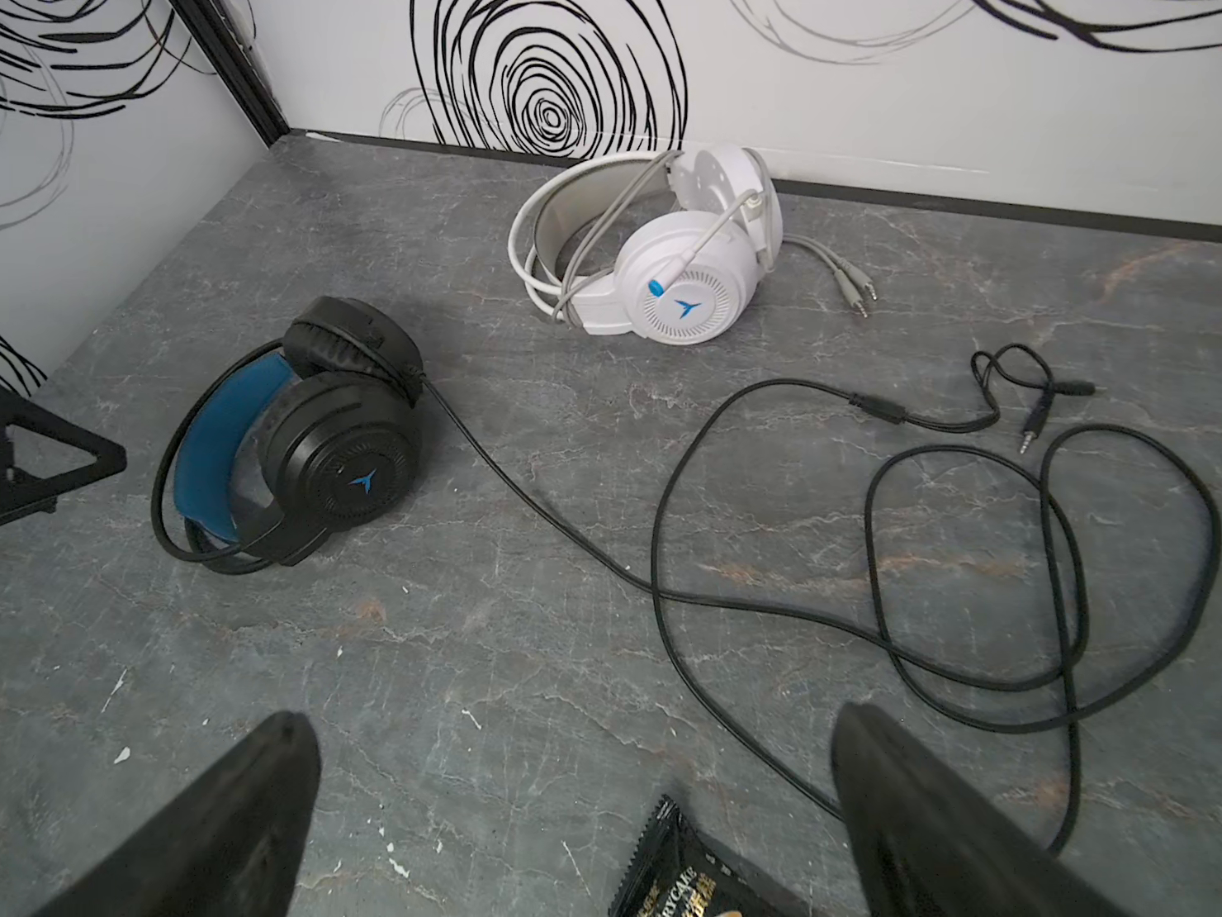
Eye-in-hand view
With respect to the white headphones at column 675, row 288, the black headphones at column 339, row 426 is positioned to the left in the frame.
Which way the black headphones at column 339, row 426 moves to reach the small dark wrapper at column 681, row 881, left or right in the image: right.
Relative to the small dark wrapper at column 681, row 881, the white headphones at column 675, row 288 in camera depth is farther.
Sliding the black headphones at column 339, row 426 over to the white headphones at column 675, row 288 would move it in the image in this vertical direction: up.
